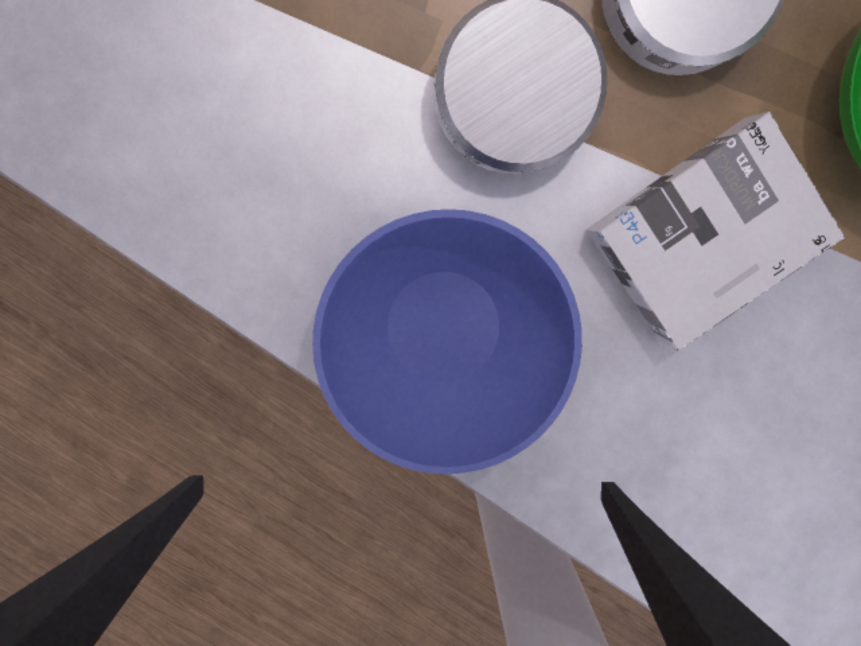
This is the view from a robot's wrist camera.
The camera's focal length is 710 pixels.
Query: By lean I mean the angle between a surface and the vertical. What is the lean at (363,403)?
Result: 28°
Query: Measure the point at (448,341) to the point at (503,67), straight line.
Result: 145 mm
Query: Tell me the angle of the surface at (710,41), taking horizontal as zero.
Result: 0°
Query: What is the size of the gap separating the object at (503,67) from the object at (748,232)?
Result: 41 mm
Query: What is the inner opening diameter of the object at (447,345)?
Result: 123 mm
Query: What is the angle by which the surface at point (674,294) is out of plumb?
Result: 90°
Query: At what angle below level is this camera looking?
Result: 80°
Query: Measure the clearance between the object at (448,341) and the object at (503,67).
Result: 28 mm
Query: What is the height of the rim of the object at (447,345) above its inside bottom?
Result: 51 mm
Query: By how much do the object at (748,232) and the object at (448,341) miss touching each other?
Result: 35 mm
